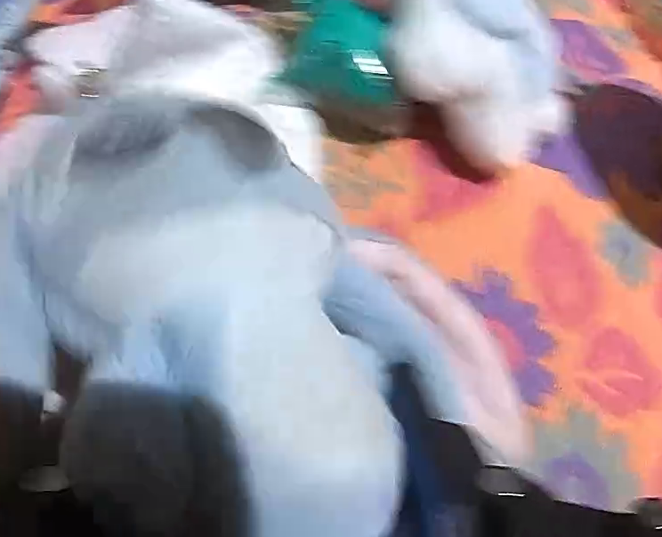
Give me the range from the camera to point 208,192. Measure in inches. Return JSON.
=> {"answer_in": 3.9}
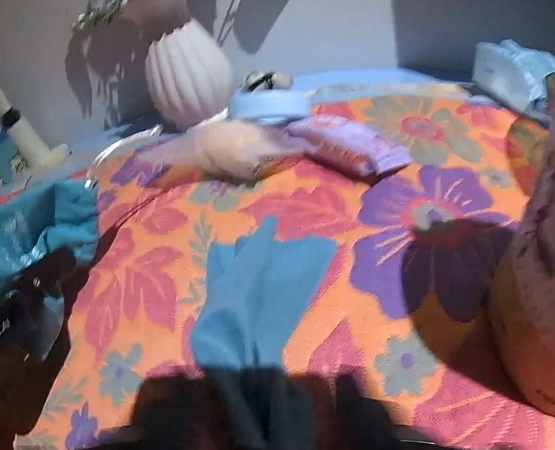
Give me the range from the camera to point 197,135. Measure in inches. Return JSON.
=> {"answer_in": 9.3}
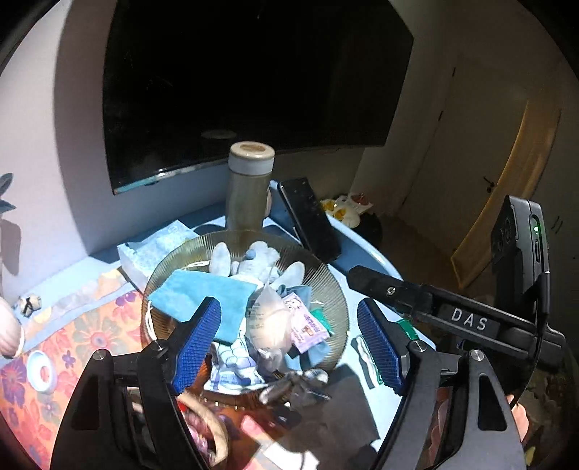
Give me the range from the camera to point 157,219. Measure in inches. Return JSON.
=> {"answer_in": 16.5}
